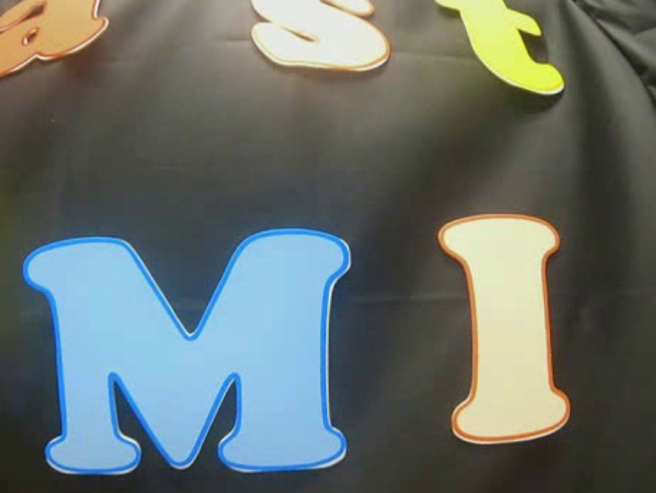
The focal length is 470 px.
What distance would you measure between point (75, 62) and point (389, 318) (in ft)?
1.77

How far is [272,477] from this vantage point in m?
0.43

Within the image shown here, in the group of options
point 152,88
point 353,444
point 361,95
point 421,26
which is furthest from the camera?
point 421,26

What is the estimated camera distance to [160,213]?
46.6 cm

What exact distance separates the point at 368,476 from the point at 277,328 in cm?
21.3

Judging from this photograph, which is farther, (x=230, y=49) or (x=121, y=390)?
(x=230, y=49)

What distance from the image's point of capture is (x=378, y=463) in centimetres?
45.0

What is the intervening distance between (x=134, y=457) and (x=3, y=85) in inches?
22.47

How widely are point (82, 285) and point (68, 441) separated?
0.20 m

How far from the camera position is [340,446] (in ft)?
1.47

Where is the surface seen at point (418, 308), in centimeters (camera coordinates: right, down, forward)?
(10.1, 7.4, 49.9)

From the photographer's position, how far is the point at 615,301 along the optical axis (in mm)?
545

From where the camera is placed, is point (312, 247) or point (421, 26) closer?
point (312, 247)

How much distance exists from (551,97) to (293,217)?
0.47 meters

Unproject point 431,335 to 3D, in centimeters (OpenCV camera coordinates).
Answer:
(11.7, 10.7, 49.4)

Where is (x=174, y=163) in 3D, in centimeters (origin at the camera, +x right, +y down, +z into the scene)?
(-16.4, -11.1, 48.5)

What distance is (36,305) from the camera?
411 millimetres

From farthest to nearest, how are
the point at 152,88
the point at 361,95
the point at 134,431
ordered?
1. the point at 361,95
2. the point at 152,88
3. the point at 134,431

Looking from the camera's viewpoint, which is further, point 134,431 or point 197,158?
point 197,158

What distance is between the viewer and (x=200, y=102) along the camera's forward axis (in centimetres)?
51.2

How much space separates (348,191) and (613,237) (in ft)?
1.29

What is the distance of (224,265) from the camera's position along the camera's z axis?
0.46 m

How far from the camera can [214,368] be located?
1.431 ft
